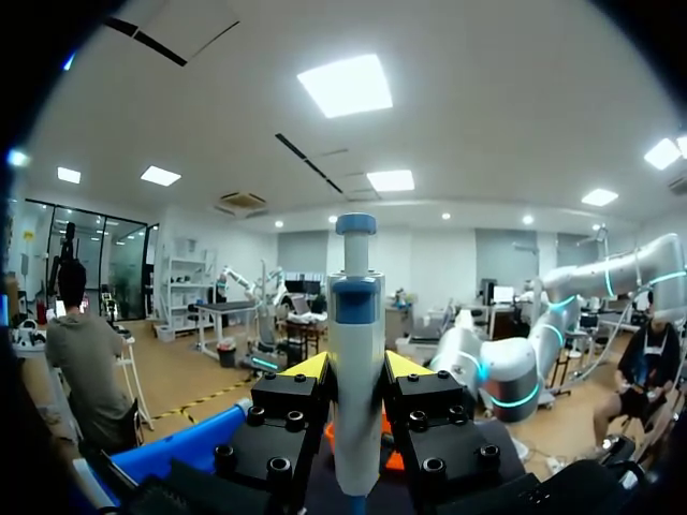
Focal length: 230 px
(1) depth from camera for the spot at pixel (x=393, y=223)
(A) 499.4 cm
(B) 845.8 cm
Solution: (A) 499.4 cm
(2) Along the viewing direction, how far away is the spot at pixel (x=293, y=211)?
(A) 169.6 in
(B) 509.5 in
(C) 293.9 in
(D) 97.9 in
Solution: (A) 169.6 in
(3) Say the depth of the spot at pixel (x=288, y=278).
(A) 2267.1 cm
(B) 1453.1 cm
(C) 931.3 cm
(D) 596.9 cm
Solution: (D) 596.9 cm
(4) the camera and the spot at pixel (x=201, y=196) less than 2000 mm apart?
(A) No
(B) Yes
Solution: (A) No
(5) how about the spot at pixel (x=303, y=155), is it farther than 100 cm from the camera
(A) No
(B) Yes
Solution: (B) Yes
